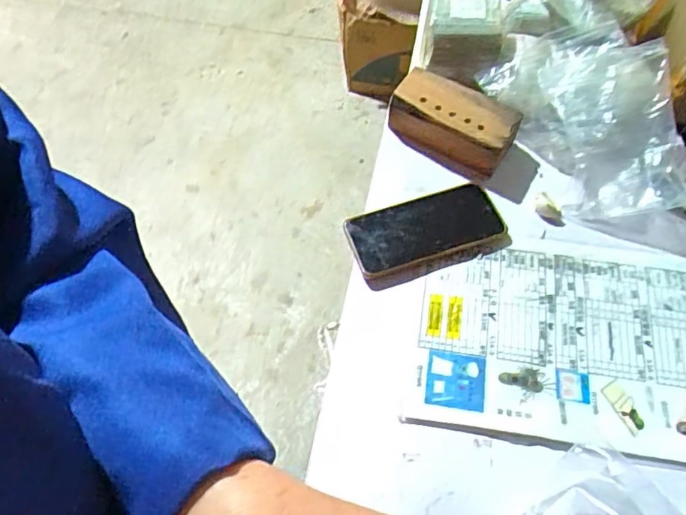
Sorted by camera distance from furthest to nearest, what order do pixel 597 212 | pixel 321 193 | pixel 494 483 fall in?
pixel 321 193
pixel 597 212
pixel 494 483

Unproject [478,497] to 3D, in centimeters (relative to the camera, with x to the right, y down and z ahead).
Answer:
(11.3, 20.0, 45.5)

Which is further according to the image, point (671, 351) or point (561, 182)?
point (561, 182)

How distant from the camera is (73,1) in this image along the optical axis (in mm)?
1993

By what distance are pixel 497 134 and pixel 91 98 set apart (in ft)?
5.080

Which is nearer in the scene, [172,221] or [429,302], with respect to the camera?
[429,302]

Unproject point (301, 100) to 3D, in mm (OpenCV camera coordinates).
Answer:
(-133, -498, 1735)

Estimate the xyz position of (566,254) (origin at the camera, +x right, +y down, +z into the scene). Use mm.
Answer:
(231, -4, 565)

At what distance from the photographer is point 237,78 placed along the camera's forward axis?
5.562ft

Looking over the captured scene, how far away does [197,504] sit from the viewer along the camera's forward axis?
0.655 feet

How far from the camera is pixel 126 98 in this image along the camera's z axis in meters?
1.717

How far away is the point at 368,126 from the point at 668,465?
129.3 centimetres

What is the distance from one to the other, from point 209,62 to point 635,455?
1626mm

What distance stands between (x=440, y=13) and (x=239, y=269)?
38.67 inches

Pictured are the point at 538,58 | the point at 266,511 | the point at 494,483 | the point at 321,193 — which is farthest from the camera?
the point at 321,193

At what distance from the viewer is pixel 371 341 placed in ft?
1.723

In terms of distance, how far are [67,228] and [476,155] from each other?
1.454 feet

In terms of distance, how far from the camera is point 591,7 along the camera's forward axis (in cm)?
64.0

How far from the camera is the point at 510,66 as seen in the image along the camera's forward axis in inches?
24.51

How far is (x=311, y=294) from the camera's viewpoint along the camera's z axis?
137.8 cm

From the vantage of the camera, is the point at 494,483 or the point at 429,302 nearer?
the point at 494,483

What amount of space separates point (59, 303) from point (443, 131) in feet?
1.513

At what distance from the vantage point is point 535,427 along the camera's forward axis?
48.2cm
